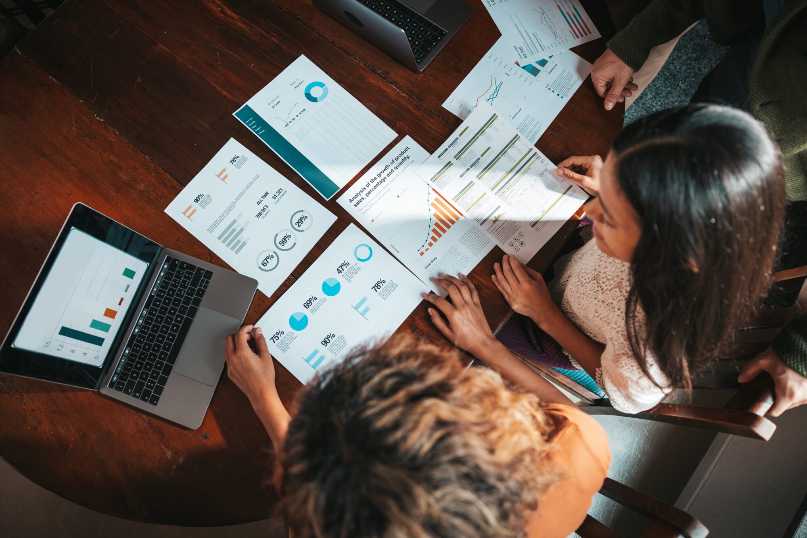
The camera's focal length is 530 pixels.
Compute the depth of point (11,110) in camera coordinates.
about 111.3 cm
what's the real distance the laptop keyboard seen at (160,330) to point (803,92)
about 128.8 cm
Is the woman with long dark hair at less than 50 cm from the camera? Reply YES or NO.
NO
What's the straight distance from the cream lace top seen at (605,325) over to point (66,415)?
about 102.6 cm
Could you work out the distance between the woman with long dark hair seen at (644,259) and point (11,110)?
about 125.6 cm
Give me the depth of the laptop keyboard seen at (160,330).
about 103.3 cm
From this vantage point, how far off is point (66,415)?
about 100.4 cm
